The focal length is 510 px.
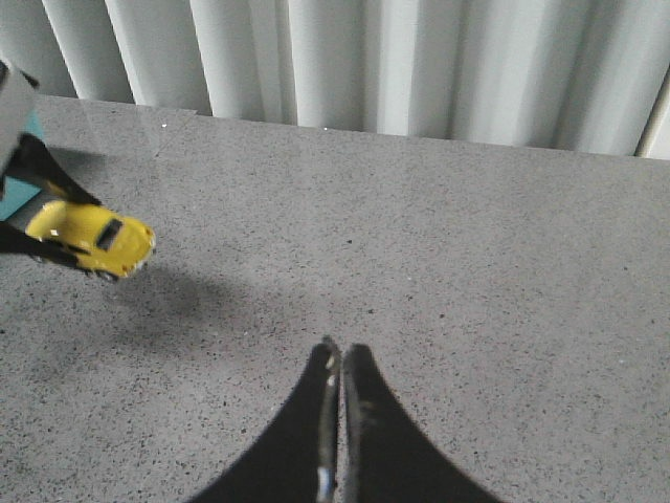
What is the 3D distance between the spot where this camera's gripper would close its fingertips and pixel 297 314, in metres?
0.324

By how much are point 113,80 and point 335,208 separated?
0.431 metres

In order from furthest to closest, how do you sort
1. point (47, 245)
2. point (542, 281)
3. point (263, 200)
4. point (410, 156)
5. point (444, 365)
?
point (410, 156) → point (263, 200) → point (542, 281) → point (444, 365) → point (47, 245)

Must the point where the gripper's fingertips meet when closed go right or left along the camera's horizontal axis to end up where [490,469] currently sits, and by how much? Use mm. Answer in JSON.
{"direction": "right", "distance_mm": 98}

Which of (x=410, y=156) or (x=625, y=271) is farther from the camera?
(x=410, y=156)

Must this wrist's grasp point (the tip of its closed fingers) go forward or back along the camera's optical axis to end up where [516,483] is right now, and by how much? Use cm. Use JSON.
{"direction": "forward", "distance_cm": 21.3}

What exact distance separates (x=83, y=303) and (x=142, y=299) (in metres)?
0.051

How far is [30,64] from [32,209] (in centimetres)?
32.1

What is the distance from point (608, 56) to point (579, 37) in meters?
0.041

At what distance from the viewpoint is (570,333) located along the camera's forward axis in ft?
1.368

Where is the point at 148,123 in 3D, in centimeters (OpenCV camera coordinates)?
(-25.6, -15.7, 69.2)

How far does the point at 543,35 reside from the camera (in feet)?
1.807

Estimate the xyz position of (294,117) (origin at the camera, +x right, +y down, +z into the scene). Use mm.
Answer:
(-61, -168, 704)

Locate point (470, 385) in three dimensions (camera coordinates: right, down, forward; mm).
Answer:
(98, 108, 383)

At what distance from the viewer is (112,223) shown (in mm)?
356

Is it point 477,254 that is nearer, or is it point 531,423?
point 531,423

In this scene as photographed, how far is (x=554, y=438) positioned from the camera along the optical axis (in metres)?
0.352

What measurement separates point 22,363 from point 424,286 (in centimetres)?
33.4

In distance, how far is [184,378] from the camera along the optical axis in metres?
0.393

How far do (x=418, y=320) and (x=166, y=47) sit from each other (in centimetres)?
50.8

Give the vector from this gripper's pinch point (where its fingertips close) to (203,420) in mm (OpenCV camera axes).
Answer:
(-97, 96, 249)

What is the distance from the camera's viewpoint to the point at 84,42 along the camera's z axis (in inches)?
27.78

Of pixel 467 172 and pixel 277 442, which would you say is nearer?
pixel 277 442

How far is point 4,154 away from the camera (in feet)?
0.873

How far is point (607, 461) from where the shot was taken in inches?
13.37

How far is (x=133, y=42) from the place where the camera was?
673 millimetres

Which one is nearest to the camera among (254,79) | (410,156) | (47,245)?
(47,245)
